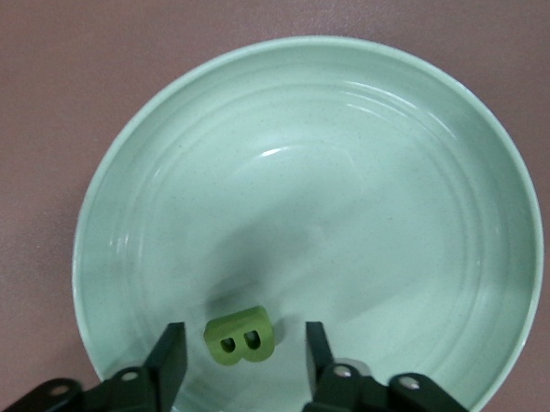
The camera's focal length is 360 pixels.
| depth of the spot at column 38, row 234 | 0.164 m. |
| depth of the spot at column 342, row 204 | 0.170 m. |
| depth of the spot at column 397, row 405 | 0.100 m. |
